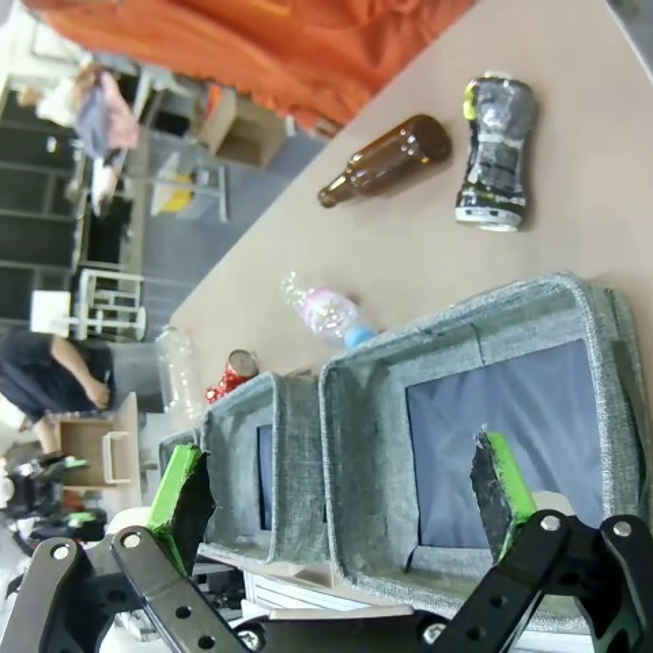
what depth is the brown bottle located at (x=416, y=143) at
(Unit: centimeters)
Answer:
44.6 cm
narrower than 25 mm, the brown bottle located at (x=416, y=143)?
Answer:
no
